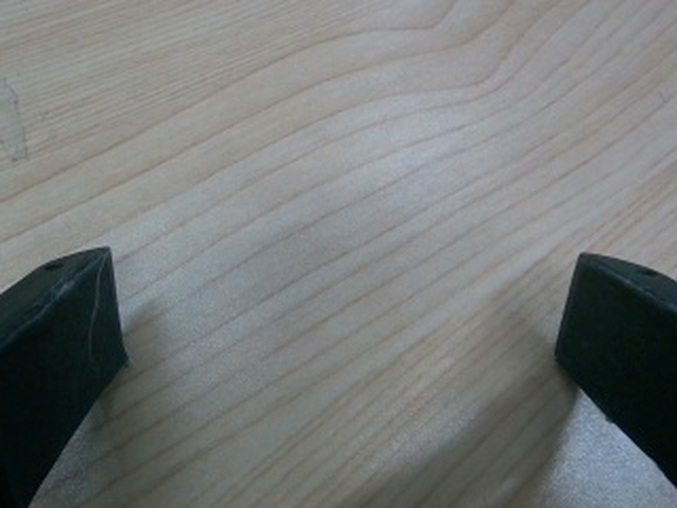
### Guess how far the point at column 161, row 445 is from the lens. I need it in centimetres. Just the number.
8.7

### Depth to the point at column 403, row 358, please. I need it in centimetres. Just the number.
9.8

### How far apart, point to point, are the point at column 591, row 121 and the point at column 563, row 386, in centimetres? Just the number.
7.3

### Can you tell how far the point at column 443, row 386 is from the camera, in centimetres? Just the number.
9.7

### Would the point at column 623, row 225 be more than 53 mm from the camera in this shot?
Yes

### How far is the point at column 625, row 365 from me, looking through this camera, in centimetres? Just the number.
7.7

